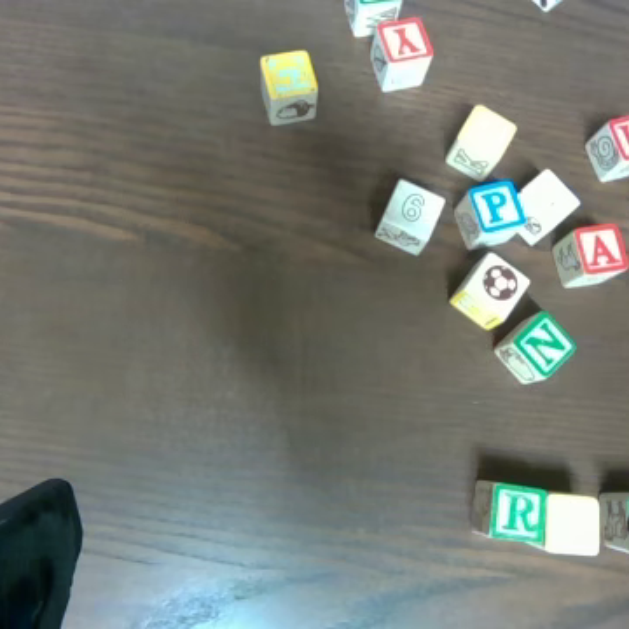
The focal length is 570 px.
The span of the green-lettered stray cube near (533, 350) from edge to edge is 1.5 in.
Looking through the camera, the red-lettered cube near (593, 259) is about 13.3 in away.
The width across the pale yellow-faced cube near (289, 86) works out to 1.3 in.
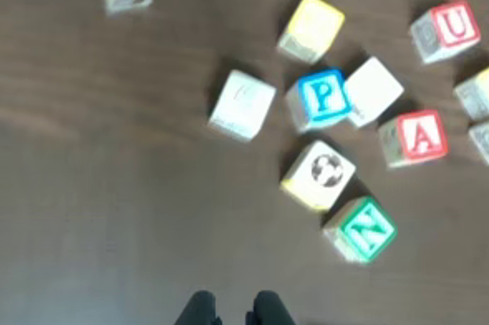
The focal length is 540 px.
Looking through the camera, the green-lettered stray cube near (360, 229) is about 12.8 in away.
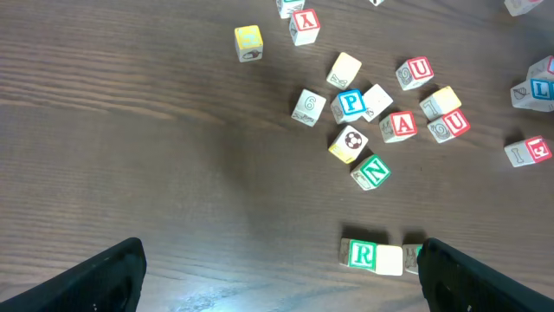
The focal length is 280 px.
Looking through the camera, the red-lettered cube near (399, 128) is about 13.3 in away.
